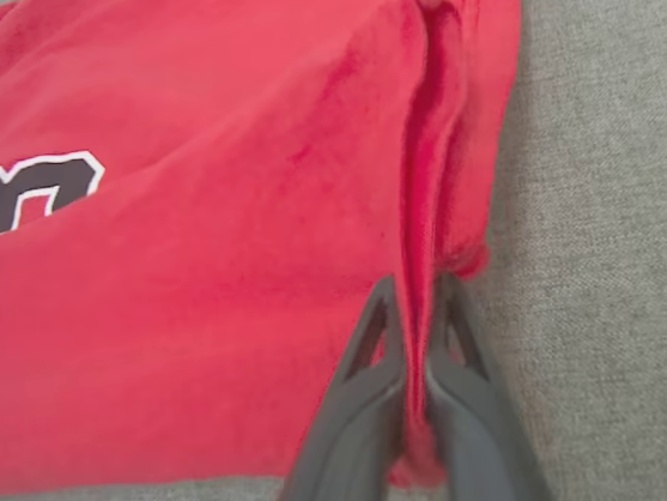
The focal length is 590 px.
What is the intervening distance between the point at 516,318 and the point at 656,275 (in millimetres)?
33

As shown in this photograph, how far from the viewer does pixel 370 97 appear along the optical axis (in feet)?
0.536

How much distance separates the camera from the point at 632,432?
10.7 cm

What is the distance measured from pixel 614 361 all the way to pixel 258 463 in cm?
8.4

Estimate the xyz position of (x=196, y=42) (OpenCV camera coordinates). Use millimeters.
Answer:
(-51, -79, 240)

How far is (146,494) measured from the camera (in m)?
0.148

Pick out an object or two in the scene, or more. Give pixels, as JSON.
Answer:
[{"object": "garment", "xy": [150, 160]}]

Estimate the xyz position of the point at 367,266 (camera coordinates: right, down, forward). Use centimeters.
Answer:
(0.8, 0.4, 14.1)

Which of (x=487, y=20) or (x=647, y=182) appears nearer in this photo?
(x=647, y=182)

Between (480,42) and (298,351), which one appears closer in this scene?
(298,351)

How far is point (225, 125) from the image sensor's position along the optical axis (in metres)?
0.180

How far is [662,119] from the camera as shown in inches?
5.50

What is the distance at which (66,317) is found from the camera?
17.8cm

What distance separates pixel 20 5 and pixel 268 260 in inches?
9.35

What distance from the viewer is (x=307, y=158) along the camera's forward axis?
0.164 m

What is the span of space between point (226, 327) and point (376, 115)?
0.223ft

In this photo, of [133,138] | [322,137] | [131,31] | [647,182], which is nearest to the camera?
[647,182]

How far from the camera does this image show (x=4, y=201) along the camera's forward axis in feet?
0.740
